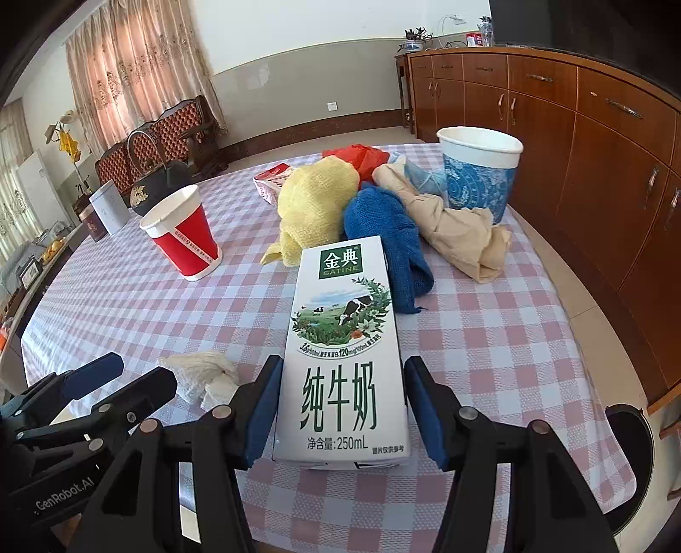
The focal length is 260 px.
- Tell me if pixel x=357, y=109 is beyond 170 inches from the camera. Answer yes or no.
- No.
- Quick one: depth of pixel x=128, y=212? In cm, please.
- About 49.7 centimetres.
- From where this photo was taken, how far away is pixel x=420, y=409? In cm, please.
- The camera is 8.8 centimetres from pixel x=420, y=409.
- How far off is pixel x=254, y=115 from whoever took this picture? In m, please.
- The camera is 1.984 metres from pixel x=254, y=115.
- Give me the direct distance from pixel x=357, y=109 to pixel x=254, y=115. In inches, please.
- Roughly 39.3 inches in a straight line.
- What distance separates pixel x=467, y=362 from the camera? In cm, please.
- Maybe 13.4 centimetres.
